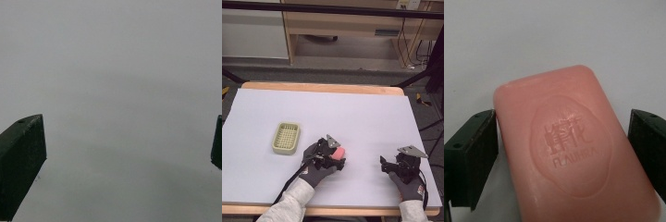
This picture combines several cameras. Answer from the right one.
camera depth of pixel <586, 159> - 8.4 centimeters
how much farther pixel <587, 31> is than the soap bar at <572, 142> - 6.4 centimeters
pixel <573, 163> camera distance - 8.3 centimeters
